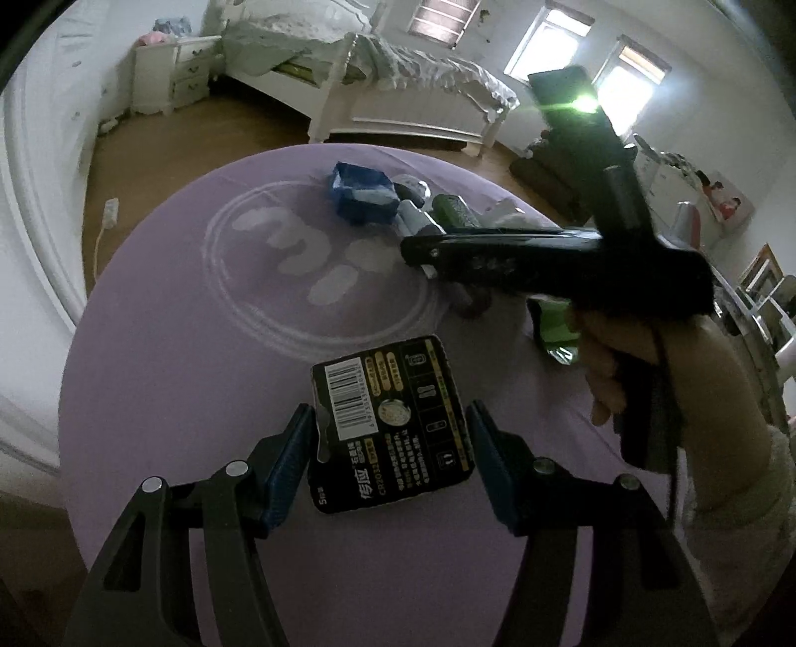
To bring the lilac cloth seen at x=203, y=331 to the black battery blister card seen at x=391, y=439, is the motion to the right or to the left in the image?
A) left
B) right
B)
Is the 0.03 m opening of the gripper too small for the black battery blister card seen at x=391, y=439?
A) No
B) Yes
B)
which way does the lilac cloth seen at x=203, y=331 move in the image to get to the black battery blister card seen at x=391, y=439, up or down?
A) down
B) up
A)
